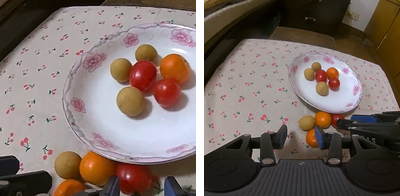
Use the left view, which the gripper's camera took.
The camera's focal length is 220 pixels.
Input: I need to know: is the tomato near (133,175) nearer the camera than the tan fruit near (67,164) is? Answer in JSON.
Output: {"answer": true}
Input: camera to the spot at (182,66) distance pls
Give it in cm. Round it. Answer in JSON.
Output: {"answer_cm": 21}
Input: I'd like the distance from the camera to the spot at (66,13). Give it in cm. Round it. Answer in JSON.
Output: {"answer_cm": 44}
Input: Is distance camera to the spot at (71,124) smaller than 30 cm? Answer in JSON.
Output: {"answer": true}
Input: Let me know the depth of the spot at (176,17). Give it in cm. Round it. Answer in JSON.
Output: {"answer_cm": 31}
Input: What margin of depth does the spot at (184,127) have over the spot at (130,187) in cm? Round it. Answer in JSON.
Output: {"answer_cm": 3}
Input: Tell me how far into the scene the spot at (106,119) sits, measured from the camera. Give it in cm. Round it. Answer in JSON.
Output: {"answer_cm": 23}
